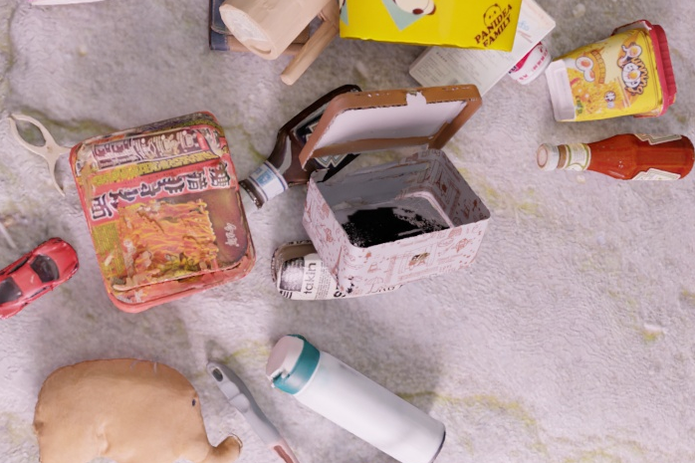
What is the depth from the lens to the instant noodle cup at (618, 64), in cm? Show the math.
Opposite edges: (545, 70), (673, 70)
Real span parallel to the image plane ≈ 15.6 cm
Span in the image = 673 − 545 = 128 px
Focal length ≈ 910 px
Depth = focal length × real span ÷ span in the image = 910 × 15.6 ÷ 128 = 110.9 cm
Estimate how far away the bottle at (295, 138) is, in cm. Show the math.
Opposite edges: (239, 181), (361, 91)
Real span parallel to the image plane ≈ 17.2 cm
Span in the image = √((361 − 239)² + (181 − 91)²) = 152 px
Depth = focal length × real span ÷ span in the image = 910 × 17.2 ÷ 152 = 103.0 cm
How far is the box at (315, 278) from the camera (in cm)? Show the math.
Opposite edges: (273, 283), (401, 284)
Real span parallel to the image plane ≈ 14.8 cm
Span in the image = √((401 − 273)² + (284 − 283)²) = 128 px
Depth = focal length × real span ÷ span in the image = 910 × 14.8 ÷ 128 = 105.2 cm
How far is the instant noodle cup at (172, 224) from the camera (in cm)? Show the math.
Opposite edges: (141, 125), (189, 294)
Real span parallel to the image plane ≈ 18.8 cm
Span in the image = √((189 − 141)² + (294 − 125)²) = 176 px
Depth = focal length × real span ÷ span in the image = 910 × 18.8 ÷ 176 = 97.2 cm
